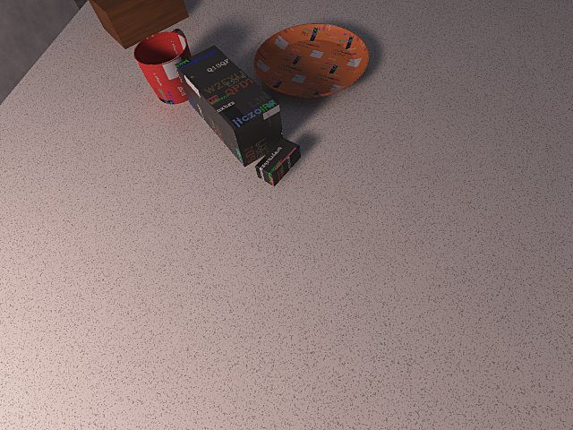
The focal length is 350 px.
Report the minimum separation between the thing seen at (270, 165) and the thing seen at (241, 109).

About 0.3 in.

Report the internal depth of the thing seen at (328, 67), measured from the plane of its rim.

About 0.6 in.

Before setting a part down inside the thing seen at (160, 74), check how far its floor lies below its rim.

About 2.4 in.

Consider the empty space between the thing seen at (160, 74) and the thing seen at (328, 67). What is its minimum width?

About 3.3 in.

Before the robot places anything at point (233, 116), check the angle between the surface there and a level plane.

About 0°.

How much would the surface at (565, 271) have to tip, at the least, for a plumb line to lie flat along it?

About 90°.

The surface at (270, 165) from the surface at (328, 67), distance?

About 8.2 in.

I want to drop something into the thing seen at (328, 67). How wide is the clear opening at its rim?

About 6.4 in.

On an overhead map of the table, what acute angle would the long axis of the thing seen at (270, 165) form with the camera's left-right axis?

About 53°.

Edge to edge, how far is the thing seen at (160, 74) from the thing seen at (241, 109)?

About 0.2 in.

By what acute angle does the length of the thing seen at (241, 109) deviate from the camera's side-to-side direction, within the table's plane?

About 54°.

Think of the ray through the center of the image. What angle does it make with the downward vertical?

About 31°.

